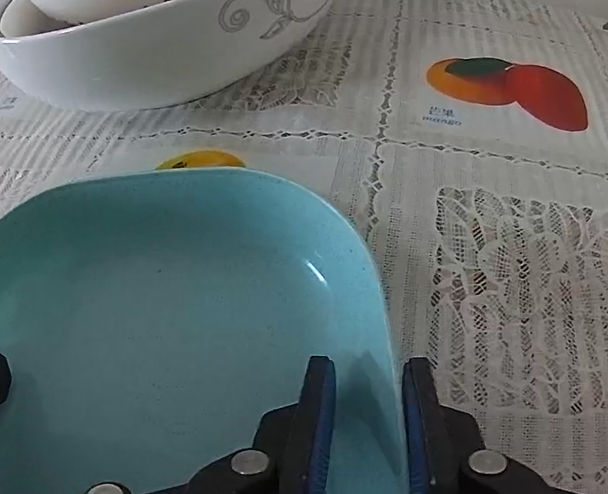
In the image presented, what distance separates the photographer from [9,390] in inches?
5.33

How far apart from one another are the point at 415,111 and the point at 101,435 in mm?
177

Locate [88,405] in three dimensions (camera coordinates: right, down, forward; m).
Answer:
(-0.069, 0.049, 0.133)

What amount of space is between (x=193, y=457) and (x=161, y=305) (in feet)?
0.161

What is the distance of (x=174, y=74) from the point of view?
17.2 centimetres

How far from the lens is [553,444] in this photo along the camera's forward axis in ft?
0.385

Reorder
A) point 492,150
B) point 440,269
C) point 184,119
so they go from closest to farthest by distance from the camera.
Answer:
point 440,269 < point 492,150 < point 184,119

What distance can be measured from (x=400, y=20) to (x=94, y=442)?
0.257 metres

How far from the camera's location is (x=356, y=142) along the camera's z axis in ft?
0.617

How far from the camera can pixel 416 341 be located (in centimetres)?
14.1

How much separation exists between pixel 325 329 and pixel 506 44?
7.94 inches

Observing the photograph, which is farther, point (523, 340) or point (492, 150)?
point (492, 150)

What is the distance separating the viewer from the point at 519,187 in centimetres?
17.1

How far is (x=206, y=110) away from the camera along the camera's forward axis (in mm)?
211

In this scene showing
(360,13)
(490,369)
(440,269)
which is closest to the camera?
(490,369)

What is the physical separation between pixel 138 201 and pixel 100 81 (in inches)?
2.35

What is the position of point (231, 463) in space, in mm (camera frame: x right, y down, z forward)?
(-14, 38, 77)

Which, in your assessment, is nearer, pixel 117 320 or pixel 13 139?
pixel 117 320

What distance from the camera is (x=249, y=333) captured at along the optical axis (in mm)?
140

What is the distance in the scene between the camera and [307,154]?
0.606 ft

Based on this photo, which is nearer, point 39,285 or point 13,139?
point 39,285

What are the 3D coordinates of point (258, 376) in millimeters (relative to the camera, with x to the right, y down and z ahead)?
(-14, 37, 133)
